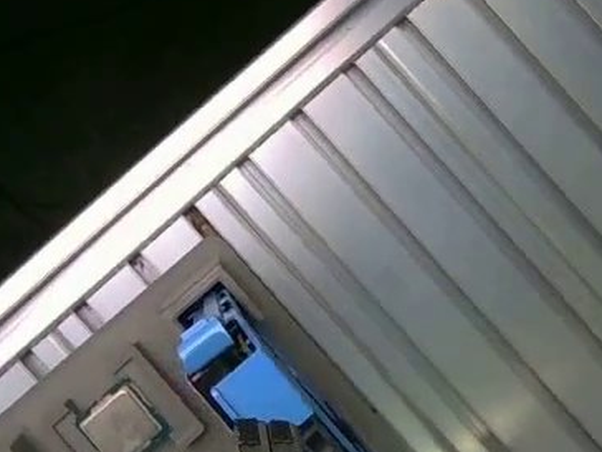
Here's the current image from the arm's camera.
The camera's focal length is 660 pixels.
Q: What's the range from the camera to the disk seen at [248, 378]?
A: 20.4 centimetres
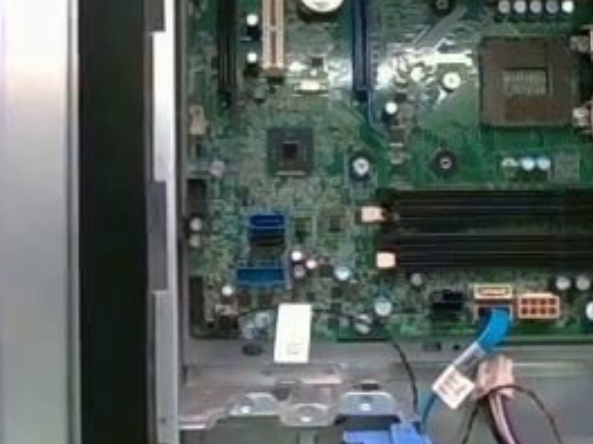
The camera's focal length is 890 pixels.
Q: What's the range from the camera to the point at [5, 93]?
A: 44.2 centimetres
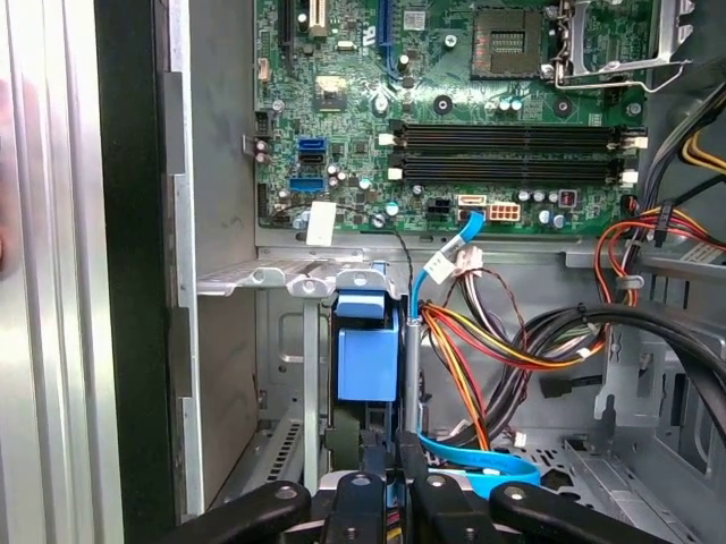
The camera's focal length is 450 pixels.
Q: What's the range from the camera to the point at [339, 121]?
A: 28.6 centimetres
